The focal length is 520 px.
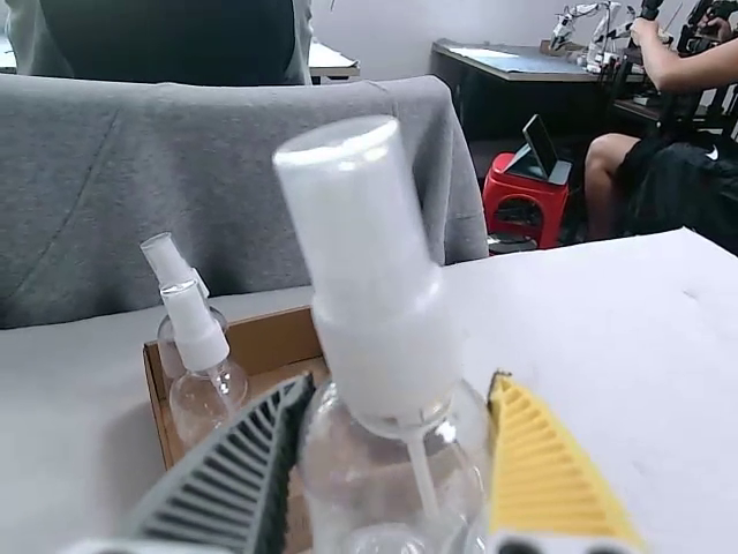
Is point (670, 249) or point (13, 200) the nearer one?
point (13, 200)

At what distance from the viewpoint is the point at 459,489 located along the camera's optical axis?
0.333ft

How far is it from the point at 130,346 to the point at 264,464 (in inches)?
15.16

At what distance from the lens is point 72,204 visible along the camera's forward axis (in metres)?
0.428

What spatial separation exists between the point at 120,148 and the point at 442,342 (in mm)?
395

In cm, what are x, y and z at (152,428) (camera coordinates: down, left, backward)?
(10.3, 15.1, -36.1)

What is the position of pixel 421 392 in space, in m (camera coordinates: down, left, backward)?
(0.022, -0.010, -0.100)

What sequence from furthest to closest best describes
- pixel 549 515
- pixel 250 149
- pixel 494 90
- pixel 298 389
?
pixel 494 90 > pixel 250 149 > pixel 298 389 > pixel 549 515

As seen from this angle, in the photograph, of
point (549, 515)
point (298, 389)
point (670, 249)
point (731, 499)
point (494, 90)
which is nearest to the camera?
point (549, 515)

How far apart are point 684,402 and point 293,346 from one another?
0.301m

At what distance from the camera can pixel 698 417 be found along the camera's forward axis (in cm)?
38.6

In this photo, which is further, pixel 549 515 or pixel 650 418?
pixel 650 418

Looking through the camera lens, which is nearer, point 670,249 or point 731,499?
point 731,499

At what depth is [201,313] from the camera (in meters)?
0.268

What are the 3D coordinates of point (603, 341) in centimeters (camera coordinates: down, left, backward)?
(5.4, -20.2, -45.5)

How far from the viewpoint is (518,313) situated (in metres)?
0.484

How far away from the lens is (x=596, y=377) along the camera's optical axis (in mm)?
417

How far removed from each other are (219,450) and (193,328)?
19.0 cm

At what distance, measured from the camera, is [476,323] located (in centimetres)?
46.9

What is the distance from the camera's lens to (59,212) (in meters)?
0.429

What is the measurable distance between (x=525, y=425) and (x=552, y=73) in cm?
184.0

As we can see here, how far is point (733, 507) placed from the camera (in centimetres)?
32.5

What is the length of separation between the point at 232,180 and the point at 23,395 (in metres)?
0.229
